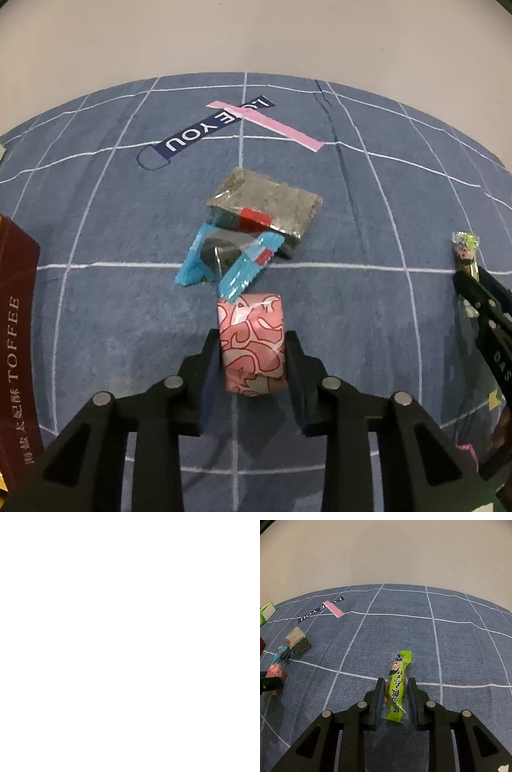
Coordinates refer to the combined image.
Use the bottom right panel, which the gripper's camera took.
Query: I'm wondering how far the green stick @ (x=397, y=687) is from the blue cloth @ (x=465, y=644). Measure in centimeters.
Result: 12.7
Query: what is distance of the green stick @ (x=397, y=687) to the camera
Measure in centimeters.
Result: 10.6
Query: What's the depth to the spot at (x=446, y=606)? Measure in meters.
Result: 0.229
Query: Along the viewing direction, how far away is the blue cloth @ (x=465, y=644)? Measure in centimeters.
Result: 15.6
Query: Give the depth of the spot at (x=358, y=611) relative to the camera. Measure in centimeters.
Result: 23.3
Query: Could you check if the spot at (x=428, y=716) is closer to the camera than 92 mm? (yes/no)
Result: yes
